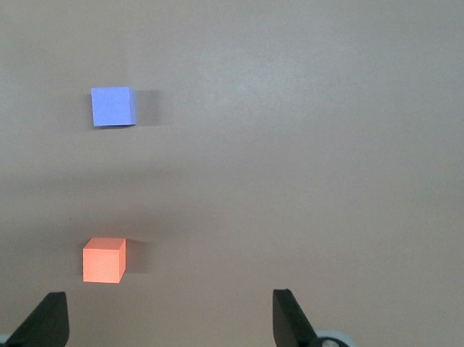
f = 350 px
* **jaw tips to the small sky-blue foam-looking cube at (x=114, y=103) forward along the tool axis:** 0.405 metres
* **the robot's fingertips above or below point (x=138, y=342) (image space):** Above
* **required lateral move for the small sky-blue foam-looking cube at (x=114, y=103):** Left
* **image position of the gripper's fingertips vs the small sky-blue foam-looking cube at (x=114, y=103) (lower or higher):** Lower
